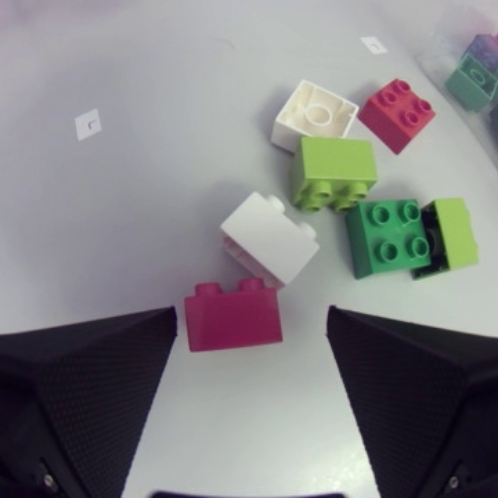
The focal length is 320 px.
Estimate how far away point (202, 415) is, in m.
0.120
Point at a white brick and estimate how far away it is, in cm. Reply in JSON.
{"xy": [269, 238], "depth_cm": 11.1}
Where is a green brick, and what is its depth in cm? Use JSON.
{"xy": [388, 237], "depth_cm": 12.7}
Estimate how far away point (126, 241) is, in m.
0.138
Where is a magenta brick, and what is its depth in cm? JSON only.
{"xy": [234, 317], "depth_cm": 10.2}
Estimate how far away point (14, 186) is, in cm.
14.2
